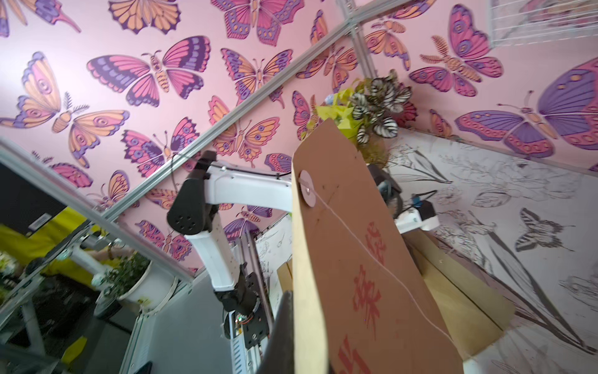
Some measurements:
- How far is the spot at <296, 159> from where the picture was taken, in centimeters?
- Roughly 11.1 cm
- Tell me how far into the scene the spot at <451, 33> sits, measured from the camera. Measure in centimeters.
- Roughly 49.1 cm
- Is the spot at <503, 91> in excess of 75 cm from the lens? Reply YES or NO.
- NO
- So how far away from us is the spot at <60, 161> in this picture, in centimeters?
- Roughly 60.3 cm
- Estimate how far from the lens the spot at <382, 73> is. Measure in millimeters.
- Roughly 764 mm
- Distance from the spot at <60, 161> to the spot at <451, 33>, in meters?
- Roughly 1.079 m
